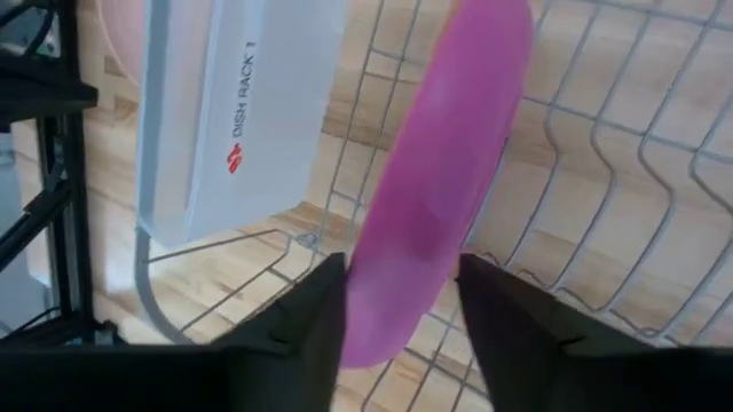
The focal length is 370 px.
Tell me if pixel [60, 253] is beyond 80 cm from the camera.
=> no
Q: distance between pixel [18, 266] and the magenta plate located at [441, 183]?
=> 79.7 cm
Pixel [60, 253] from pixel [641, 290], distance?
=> 73.1 cm
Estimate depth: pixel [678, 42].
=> 21.5 cm
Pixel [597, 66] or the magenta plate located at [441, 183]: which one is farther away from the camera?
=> pixel [597, 66]
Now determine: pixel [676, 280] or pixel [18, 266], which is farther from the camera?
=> pixel [18, 266]
